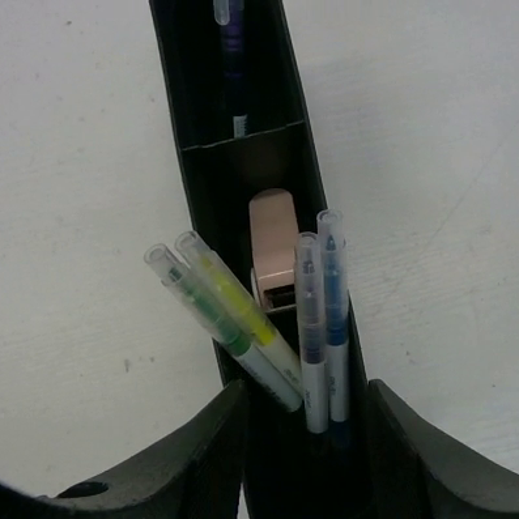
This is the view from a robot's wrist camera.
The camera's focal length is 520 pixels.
Question: Would you say the black organiser tray at <309, 497> is less than 0.05 m from the gripper's fingertips?
[A] No
[B] Yes
Answer: [A]

Question: Forward distance along the gripper's axis, fingertips to the blue pen at <330, 221>?
[A] 0.07 m
[B] 0.12 m
[C] 0.21 m
[D] 0.04 m
Answer: [D]

